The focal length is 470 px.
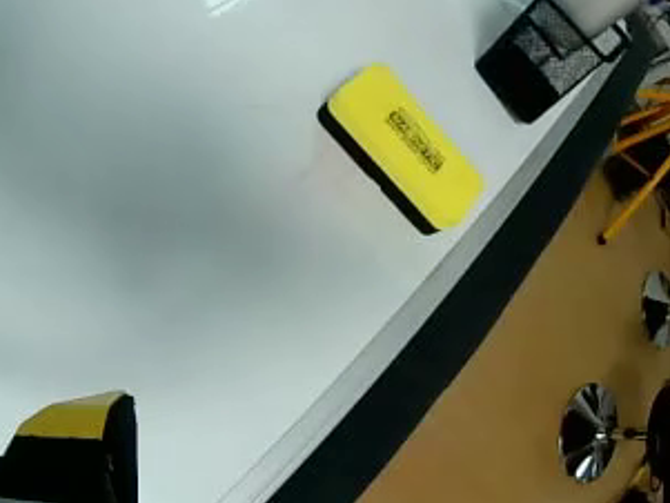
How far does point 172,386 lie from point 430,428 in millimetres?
1077

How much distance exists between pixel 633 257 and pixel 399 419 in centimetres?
197.3

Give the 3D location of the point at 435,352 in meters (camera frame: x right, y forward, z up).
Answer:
(0.062, 0.287, -0.065)

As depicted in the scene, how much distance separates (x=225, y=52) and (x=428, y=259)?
0.182 meters

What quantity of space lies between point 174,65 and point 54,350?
167 mm

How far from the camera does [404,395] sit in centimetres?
27.1

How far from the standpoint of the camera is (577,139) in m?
0.412

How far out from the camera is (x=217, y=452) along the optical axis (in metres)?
0.216

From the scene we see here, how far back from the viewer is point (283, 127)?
0.885 feet

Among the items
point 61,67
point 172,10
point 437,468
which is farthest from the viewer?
point 437,468

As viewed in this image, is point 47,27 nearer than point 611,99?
Yes

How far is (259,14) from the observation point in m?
0.278

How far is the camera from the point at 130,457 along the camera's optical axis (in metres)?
0.083

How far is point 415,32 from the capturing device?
33.8cm

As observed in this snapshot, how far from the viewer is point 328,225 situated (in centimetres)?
27.0

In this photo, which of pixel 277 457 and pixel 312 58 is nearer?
pixel 277 457

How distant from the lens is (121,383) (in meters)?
0.203

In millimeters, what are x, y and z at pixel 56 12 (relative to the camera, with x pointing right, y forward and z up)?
(-171, 216, 133)

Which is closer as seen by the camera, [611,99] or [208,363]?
[208,363]

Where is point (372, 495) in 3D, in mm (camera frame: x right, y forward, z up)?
(74, 1048, -604)

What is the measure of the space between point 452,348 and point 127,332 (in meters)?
0.197

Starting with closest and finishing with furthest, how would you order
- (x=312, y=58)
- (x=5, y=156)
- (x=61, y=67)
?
(x=5, y=156), (x=61, y=67), (x=312, y=58)

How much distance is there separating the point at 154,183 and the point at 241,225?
0.052 m
